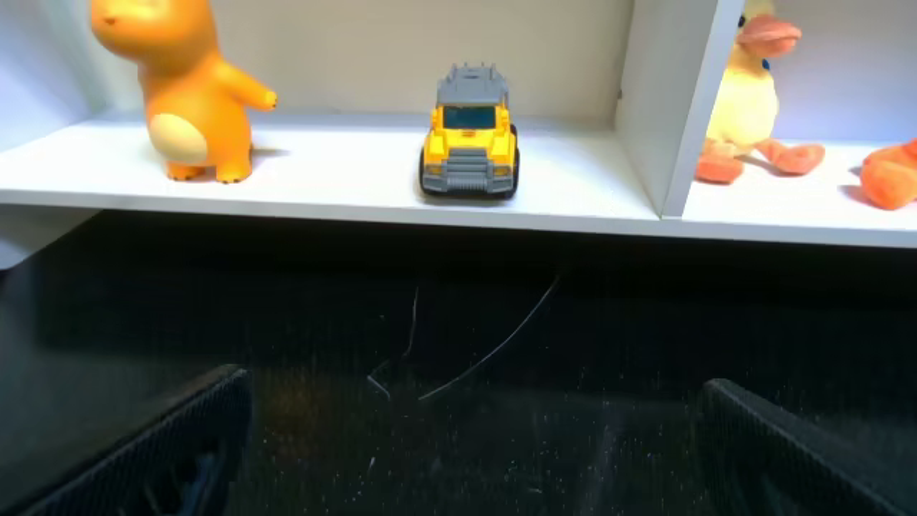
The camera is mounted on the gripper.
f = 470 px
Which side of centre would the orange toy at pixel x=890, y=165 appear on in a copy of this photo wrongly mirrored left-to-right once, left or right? left
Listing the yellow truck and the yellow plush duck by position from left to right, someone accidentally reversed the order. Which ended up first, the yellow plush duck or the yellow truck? the yellow plush duck
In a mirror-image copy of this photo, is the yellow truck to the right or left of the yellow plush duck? right
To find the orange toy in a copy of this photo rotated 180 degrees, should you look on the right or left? left
